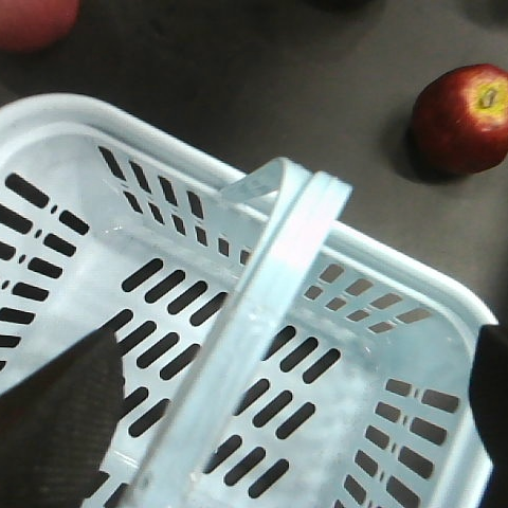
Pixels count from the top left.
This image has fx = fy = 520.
Query: Give the dark red apple's location relative to the fingertip point as (x, y, z) in cm; axes follow the camera with x right, y down, z forward.
Result: (11.4, -10.6, 22.8)
